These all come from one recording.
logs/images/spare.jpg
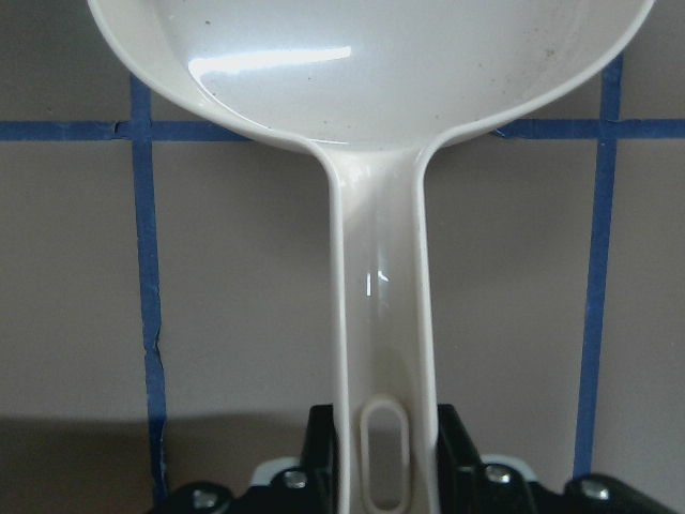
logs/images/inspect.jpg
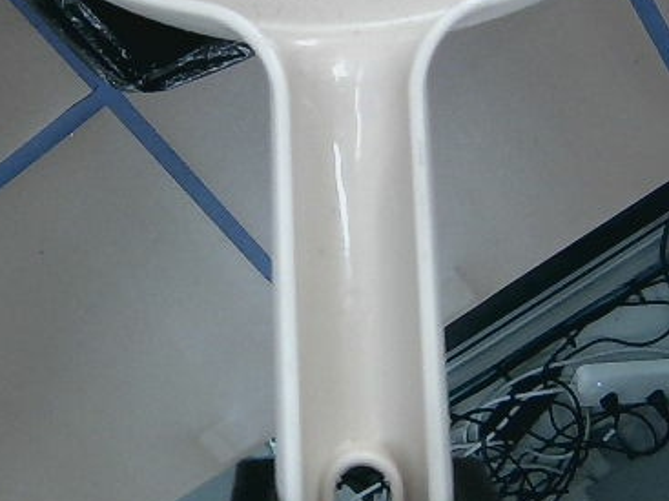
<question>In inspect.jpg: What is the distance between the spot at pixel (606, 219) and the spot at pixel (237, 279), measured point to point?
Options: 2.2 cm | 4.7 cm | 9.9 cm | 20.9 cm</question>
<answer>20.9 cm</answer>
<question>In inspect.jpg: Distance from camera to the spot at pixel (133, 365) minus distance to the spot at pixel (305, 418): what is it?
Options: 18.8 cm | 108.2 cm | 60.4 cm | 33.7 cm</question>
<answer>33.7 cm</answer>
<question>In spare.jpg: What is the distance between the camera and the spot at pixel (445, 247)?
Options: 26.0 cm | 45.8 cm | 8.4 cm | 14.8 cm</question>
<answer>26.0 cm</answer>
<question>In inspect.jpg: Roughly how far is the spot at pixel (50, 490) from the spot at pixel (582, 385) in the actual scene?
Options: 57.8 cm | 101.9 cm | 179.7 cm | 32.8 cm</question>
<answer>101.9 cm</answer>
